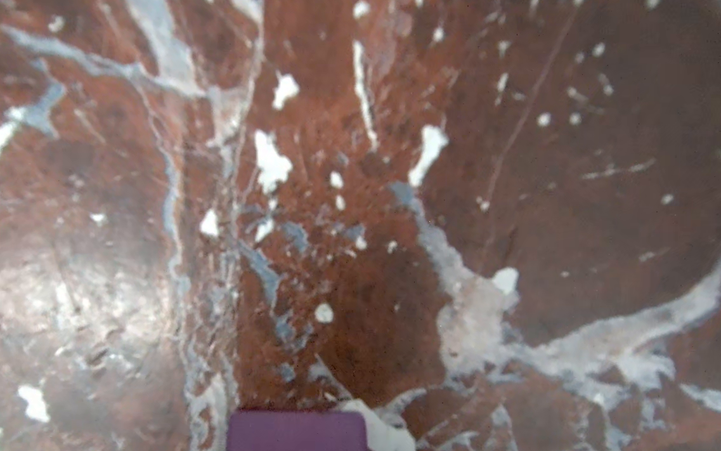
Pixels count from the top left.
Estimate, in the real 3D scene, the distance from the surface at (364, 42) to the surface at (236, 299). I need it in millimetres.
approx. 50 millimetres
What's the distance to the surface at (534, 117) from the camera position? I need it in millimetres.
approx. 83 millimetres
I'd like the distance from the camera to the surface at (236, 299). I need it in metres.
approx. 0.082 metres
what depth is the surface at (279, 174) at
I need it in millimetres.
approx. 78 millimetres
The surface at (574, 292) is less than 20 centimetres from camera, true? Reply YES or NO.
YES
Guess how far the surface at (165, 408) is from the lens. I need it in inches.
approx. 3.3 inches
